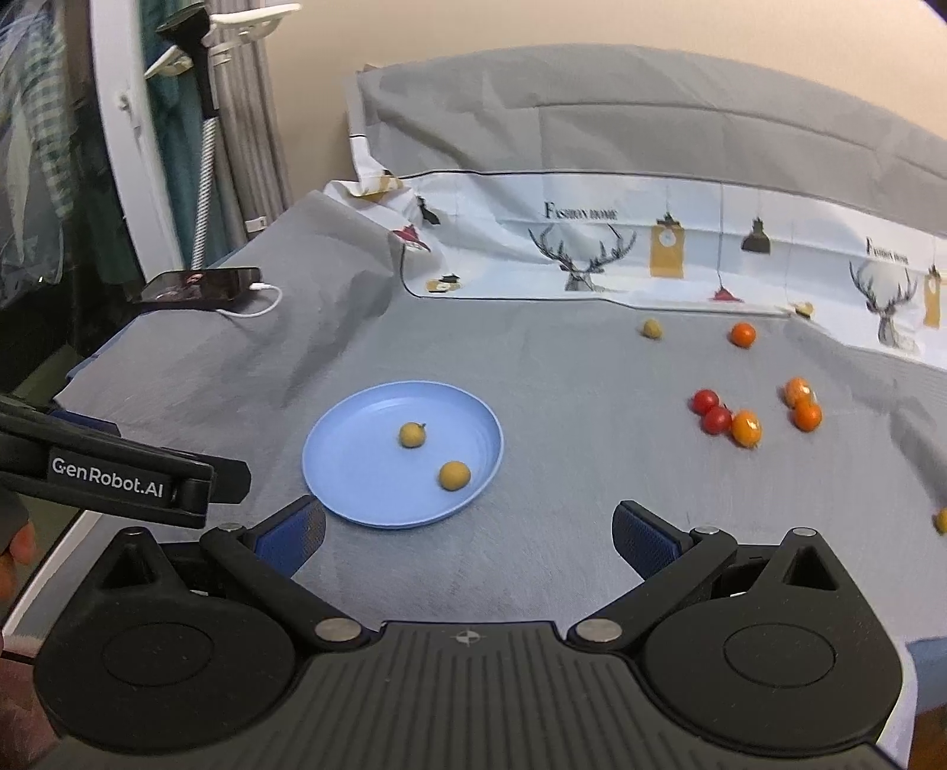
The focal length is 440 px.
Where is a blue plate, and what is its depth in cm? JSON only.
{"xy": [373, 482], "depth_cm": 41.6}
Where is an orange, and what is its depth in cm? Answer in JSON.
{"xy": [747, 431], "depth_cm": 40.9}
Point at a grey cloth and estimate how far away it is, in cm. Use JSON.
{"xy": [547, 108], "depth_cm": 63.9}
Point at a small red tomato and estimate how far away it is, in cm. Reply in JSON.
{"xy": [705, 399], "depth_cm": 45.9}
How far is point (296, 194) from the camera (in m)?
1.078
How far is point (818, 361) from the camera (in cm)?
50.6
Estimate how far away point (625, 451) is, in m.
0.437
